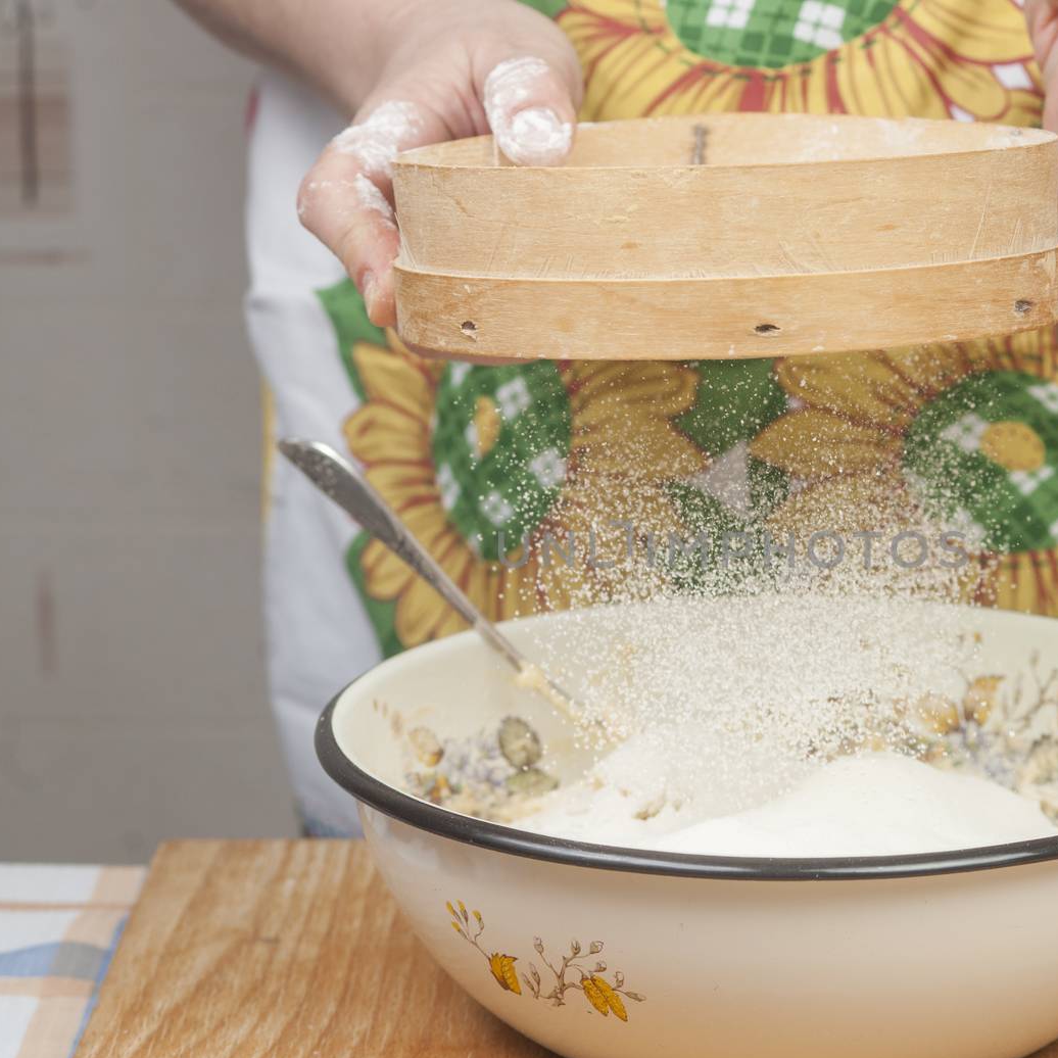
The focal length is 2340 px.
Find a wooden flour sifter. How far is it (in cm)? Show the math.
Position in the image: (733, 237)
Endpoints: (399, 256), (1056, 223)
Size in pixels = √((1056 − 399)² + (256 − 223)²) = 658 px
Actual size ≈ 17.6 cm
Distance from the camera = focal length × actual size ÷ size in pixels = 2340 × 17.6 ÷ 658 = 62.6 cm
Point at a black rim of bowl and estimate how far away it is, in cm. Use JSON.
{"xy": [786, 866], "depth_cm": 63.8}
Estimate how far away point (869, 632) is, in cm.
79.7
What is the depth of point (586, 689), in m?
0.83
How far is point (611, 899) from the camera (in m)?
0.66
